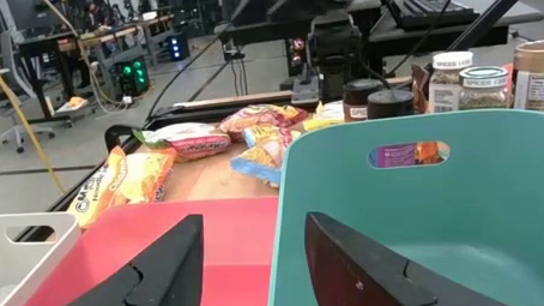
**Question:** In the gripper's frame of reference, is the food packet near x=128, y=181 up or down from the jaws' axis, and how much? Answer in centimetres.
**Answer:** down by 14.0 cm

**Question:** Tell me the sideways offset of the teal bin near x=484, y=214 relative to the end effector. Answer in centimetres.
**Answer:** right by 20.1 cm

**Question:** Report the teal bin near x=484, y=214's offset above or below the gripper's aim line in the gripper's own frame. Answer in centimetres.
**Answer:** down by 8.9 cm

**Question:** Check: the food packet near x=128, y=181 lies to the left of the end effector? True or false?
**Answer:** true

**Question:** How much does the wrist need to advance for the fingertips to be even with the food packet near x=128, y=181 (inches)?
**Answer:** roughly 13.9 in

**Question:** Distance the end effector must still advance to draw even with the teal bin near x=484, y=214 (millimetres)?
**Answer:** roughly 173 mm

